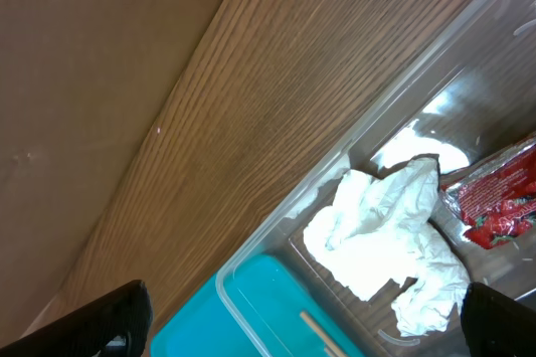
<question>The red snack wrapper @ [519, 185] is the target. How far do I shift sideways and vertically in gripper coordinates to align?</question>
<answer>right: 14.0 centimetres, then down: 2.0 centimetres</answer>
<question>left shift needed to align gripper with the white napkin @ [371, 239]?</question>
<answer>no</answer>
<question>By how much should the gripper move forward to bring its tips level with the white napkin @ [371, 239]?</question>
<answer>14.5 centimetres</answer>
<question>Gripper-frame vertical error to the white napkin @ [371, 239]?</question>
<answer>down: 8.0 centimetres</answer>
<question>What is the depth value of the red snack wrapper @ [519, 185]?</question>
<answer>21.2 centimetres</answer>
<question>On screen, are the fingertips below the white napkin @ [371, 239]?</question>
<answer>yes</answer>
